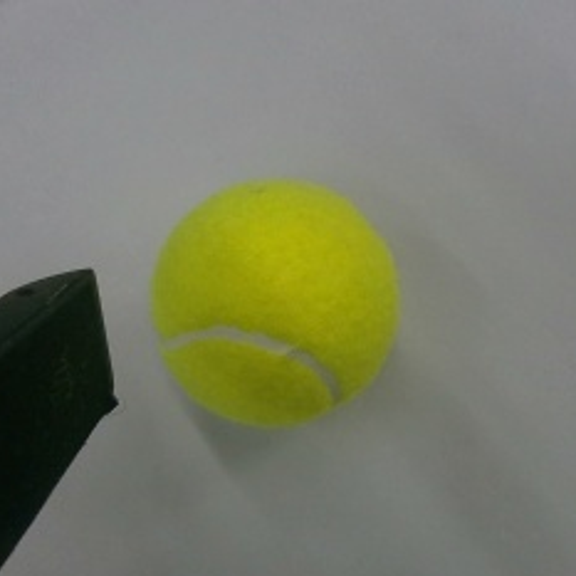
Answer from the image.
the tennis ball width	6.1 centimetres
